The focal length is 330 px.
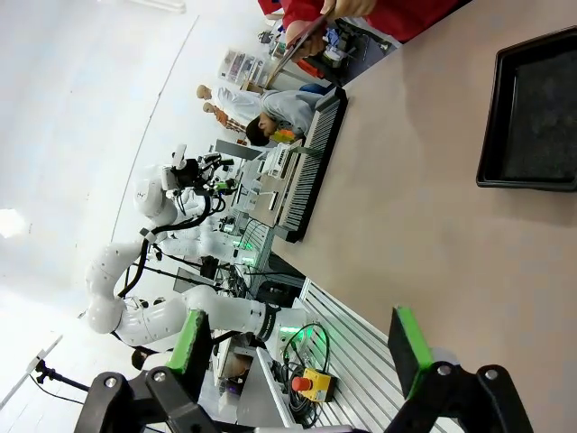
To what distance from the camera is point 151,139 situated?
177.09 inches

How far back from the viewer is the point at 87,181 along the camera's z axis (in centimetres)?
433.9

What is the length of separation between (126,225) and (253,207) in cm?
277.7

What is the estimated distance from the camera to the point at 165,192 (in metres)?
0.98

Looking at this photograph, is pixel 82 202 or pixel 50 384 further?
pixel 82 202

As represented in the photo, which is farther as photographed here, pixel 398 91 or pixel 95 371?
pixel 95 371

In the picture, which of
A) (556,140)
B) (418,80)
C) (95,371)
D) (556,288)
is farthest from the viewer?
(95,371)

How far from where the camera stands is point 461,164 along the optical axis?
1.283 ft

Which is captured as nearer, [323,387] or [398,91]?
[398,91]

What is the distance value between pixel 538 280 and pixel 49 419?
325.9cm

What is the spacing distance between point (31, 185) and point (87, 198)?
1146mm

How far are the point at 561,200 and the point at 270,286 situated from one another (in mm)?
2220

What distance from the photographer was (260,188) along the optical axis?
9.092 feet

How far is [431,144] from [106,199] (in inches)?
198.27

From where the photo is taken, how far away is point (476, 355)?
275mm

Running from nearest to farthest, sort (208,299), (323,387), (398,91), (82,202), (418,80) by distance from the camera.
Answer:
(418,80)
(398,91)
(323,387)
(208,299)
(82,202)

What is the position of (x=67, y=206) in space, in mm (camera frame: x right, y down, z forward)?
(-3547, -291, 4303)

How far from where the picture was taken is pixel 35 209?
13.577 feet

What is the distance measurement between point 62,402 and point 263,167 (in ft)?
9.67

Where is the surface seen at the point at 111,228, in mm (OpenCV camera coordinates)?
(-2788, 68, 4538)

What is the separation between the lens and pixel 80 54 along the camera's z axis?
13.000 ft

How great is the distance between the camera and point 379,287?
495mm

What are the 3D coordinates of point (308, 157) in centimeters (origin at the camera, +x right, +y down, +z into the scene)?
(6.3, -22.0, 104.8)
